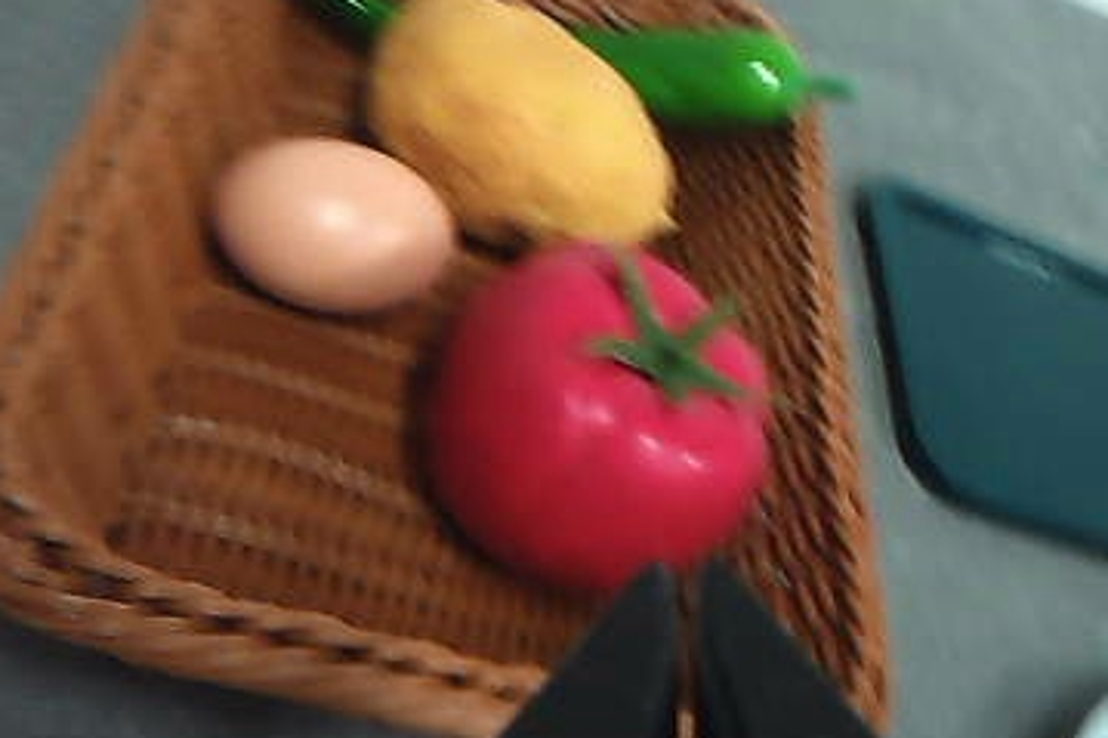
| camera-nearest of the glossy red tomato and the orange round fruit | the glossy red tomato |
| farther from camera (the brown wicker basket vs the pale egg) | the pale egg |
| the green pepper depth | 43.5 centimetres |
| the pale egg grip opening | 5.8 centimetres |
